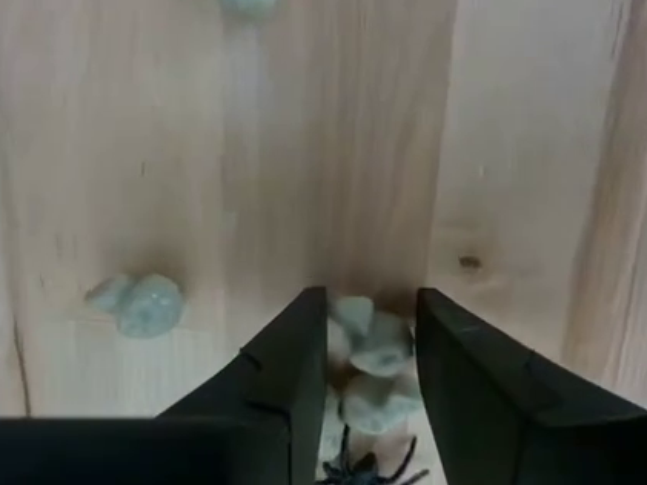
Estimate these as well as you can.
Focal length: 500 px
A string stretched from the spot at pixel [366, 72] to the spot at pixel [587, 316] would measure three inches.
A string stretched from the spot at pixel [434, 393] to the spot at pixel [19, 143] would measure four inches.
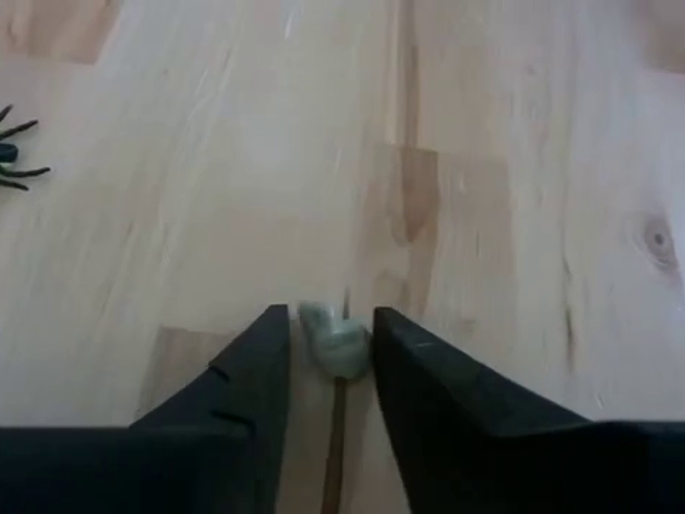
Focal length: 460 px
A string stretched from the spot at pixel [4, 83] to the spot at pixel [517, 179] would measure six inches.
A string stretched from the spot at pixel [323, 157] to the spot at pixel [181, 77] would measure two inches.
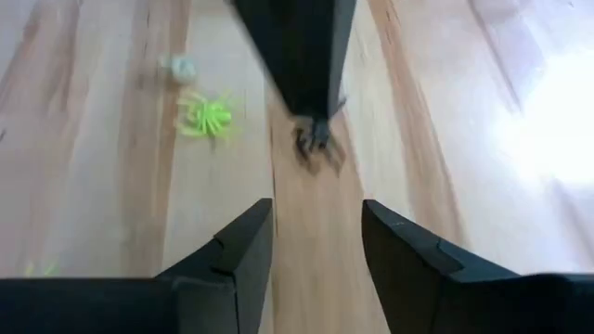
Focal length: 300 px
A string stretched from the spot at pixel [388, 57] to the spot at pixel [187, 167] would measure five inches.
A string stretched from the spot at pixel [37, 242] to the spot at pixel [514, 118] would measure nine inches.
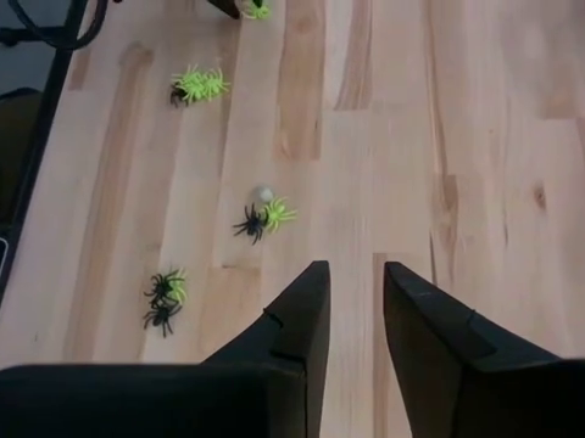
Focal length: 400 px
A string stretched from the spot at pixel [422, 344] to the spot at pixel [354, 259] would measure nine inches.
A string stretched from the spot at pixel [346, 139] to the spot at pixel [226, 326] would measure seven inches.
